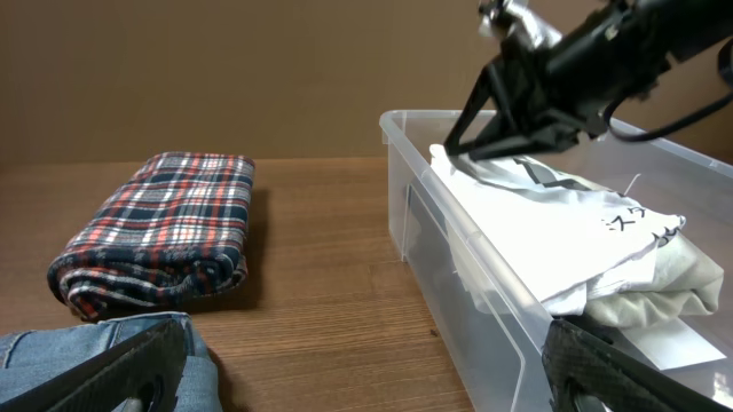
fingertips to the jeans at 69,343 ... 8.2in
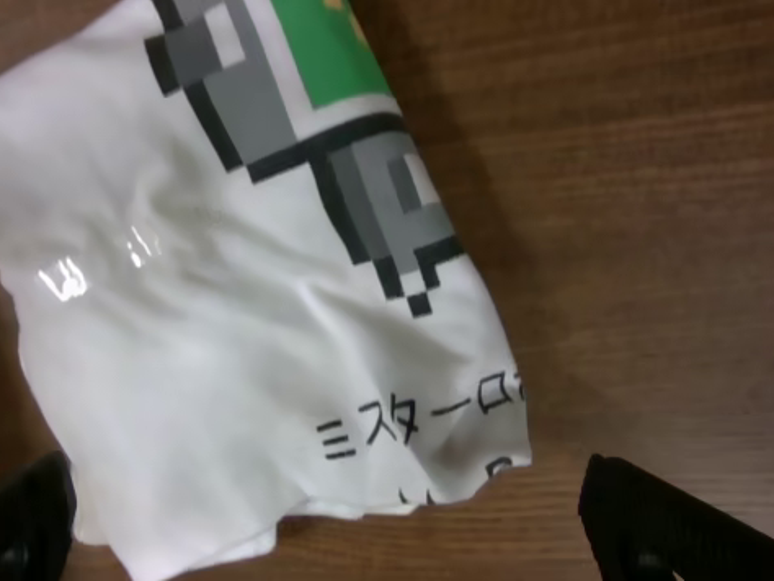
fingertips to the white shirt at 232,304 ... 2.9in
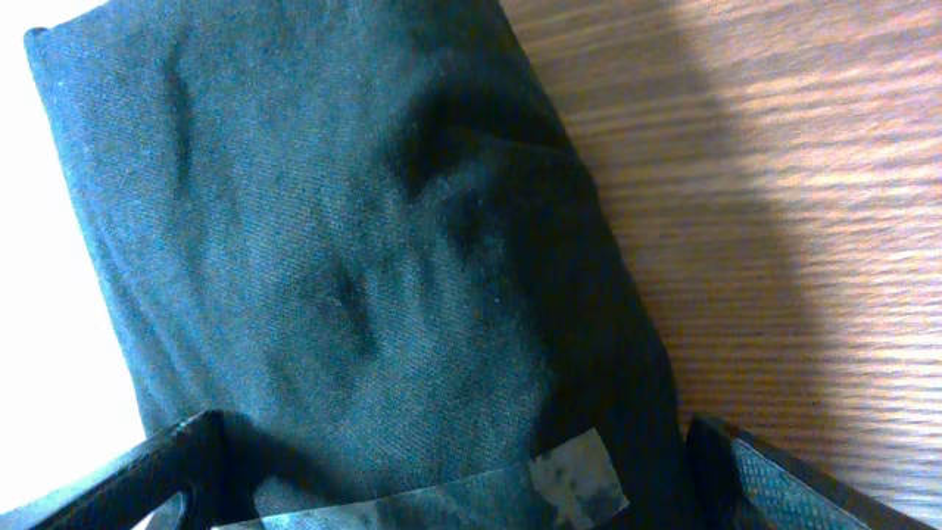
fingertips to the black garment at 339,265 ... 1.7in
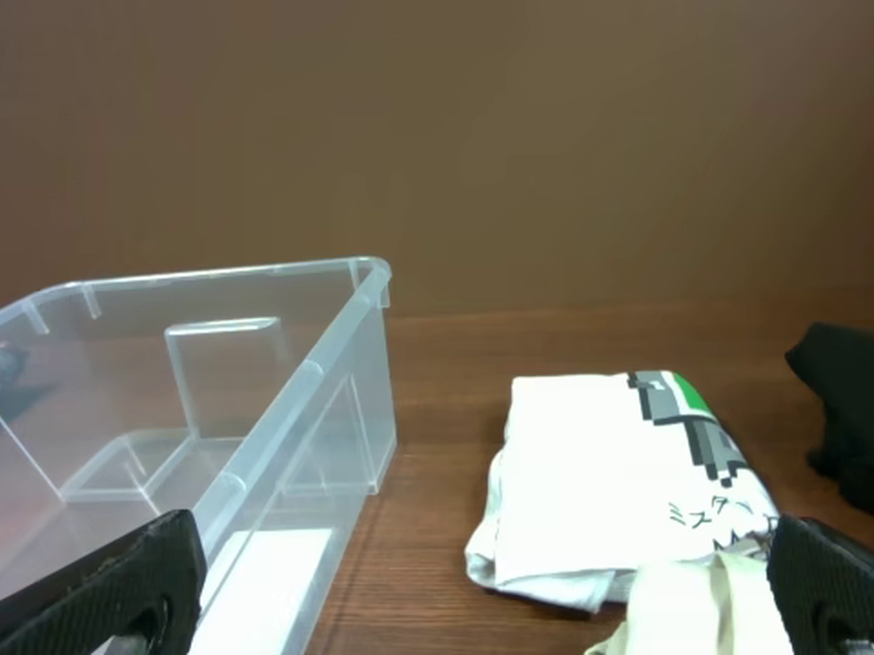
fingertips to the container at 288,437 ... 7.3in
